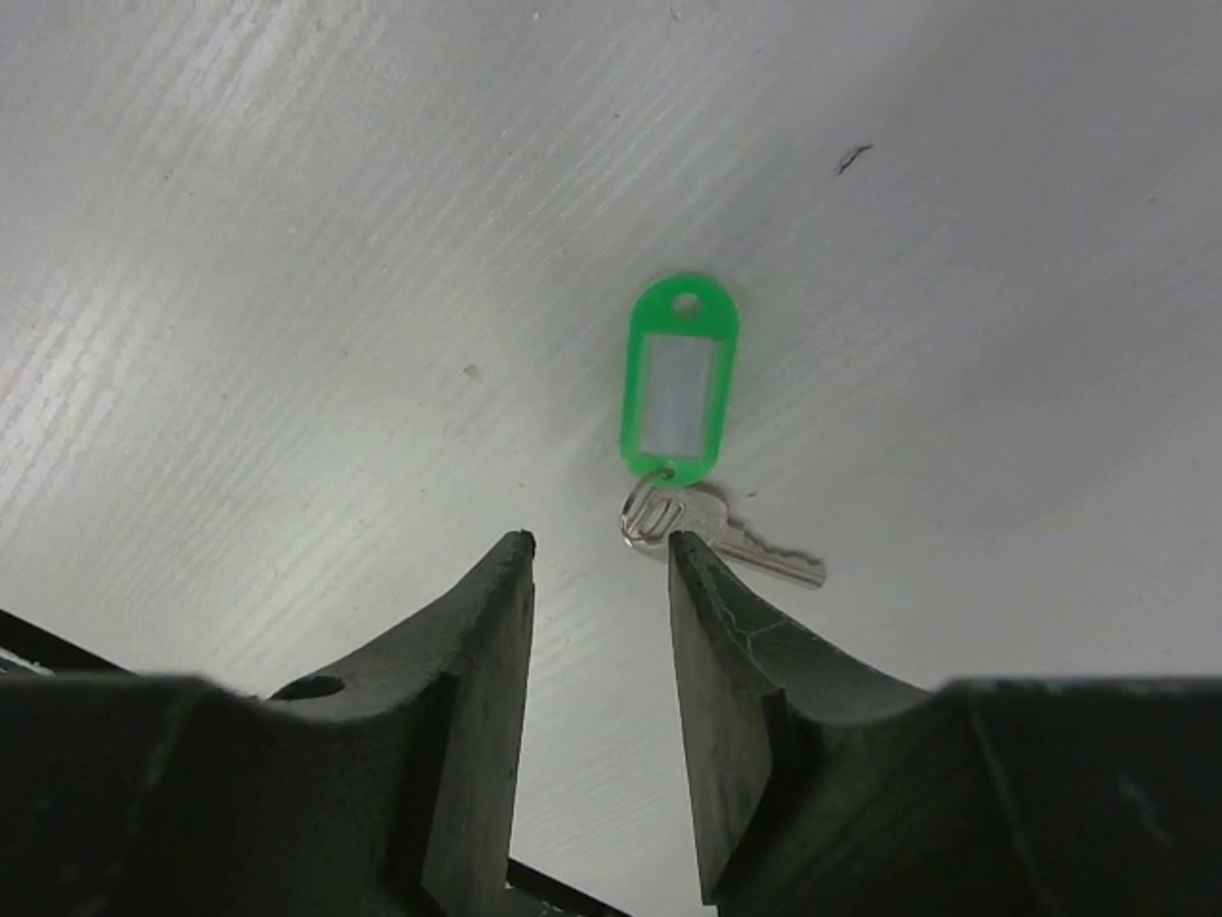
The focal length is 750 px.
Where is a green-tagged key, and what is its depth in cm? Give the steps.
Position in the image: (684, 319)
Opposite edges: (627, 372), (727, 387)
Size in pixels = sqrt((727 - 627)**2 + (387 - 372)**2) = 101 px
Real size ~ 2.1 cm
Distance = focal length * real size / size in pixels = 750 * 2.1 / 101 = 15.6 cm
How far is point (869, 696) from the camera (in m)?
0.071
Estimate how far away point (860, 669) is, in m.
0.083
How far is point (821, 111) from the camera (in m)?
0.127
